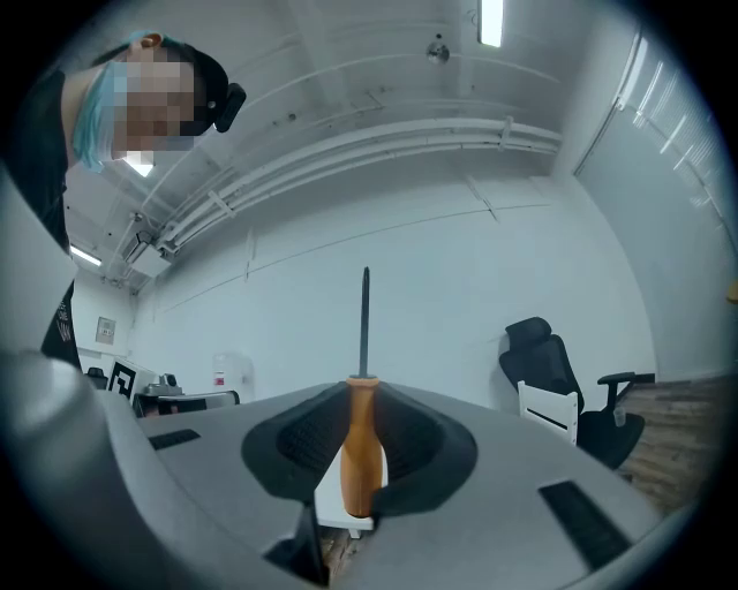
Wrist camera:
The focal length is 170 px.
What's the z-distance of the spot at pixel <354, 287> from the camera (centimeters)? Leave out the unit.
133.6
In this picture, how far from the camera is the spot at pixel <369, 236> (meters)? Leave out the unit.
1.467
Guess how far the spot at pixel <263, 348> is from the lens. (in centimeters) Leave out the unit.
132.0
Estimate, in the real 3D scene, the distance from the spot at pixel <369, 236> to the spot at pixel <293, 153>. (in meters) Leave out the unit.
0.998
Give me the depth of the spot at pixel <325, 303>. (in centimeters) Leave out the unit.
133.9
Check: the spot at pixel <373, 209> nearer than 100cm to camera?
No.
